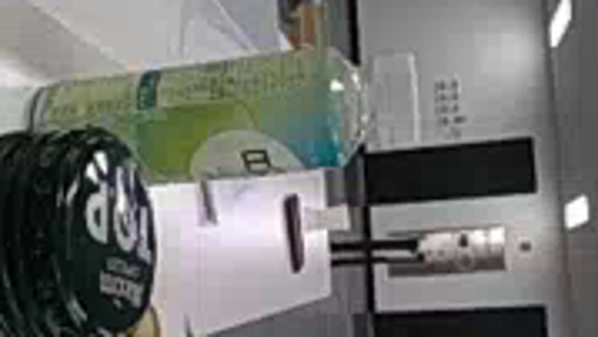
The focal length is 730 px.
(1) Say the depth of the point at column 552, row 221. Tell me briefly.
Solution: 34.0 feet.
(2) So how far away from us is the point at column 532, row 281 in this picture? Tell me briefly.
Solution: Its depth is about 33.9 feet.
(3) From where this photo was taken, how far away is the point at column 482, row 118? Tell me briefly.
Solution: That's 35.5 feet.
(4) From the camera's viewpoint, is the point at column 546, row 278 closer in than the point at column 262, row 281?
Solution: No
